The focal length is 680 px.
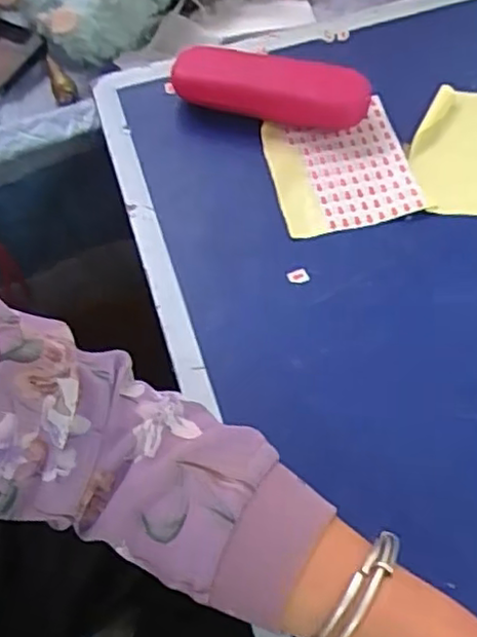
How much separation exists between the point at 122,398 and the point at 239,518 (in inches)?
3.66

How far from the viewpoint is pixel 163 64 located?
1.883 feet

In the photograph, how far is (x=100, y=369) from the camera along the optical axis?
1.201 feet

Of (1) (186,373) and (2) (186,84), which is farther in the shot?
(2) (186,84)

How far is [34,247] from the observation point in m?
0.69

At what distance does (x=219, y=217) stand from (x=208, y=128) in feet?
0.27

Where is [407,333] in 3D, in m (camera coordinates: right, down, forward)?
(0.111, 0.010, 0.455)

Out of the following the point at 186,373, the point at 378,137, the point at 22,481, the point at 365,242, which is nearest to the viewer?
the point at 22,481

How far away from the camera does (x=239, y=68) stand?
53.3 centimetres

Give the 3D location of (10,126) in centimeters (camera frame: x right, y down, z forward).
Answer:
(-19.4, -16.2, 58.2)

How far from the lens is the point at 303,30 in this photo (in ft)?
1.99

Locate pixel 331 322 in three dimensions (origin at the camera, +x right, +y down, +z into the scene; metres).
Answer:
(0.062, 0.003, 0.460)

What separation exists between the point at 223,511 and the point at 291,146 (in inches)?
12.33

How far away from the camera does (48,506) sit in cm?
33.4

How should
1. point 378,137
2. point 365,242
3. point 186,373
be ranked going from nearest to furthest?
point 186,373, point 365,242, point 378,137

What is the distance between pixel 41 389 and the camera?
0.32 meters

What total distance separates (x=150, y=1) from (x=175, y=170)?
7.01 inches

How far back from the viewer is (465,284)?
475 mm

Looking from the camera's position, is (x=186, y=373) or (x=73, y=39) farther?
(x=73, y=39)

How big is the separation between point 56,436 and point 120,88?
33.6cm

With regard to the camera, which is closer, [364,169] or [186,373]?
[186,373]

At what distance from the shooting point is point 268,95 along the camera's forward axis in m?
0.52

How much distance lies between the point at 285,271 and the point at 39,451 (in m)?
0.22
